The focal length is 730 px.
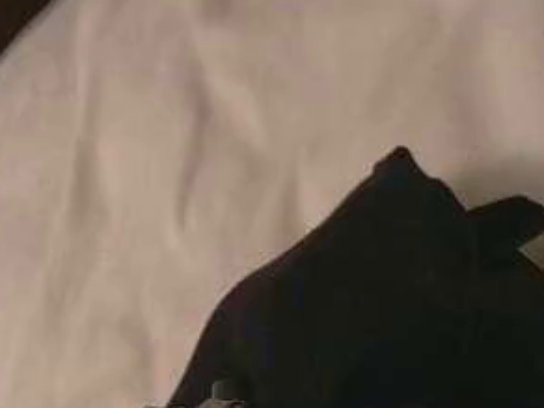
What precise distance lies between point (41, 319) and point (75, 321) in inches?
2.02

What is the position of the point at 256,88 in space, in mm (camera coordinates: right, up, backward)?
(-12, 81, -516)

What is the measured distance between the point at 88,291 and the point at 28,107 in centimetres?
52.5

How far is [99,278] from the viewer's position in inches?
20.27

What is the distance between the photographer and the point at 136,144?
59.3 centimetres

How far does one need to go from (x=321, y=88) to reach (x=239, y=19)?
16.5 cm

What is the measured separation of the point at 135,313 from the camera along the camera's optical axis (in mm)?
452

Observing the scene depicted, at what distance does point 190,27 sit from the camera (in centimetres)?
64.5

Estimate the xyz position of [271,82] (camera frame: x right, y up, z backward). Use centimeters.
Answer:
(-0.1, 8.4, -50.9)

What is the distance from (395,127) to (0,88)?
1037mm

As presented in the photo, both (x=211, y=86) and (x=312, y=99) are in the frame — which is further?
(x=211, y=86)

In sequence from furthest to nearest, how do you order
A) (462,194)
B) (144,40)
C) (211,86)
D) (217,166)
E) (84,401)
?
(144,40)
(211,86)
(217,166)
(84,401)
(462,194)

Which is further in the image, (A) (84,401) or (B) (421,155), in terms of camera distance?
(A) (84,401)

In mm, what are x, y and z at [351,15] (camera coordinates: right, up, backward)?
(53, 127, -498)

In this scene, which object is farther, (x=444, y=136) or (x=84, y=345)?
(x=84, y=345)

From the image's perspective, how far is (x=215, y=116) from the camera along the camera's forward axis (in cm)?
53.0

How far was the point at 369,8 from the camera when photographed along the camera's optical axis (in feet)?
1.600

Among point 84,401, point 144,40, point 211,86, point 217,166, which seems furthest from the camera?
point 144,40

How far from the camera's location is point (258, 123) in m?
0.488

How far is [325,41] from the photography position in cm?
49.8

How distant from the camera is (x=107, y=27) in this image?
0.824 m

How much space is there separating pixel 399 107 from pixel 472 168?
2.80 inches

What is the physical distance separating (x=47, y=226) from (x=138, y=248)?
0.169 metres
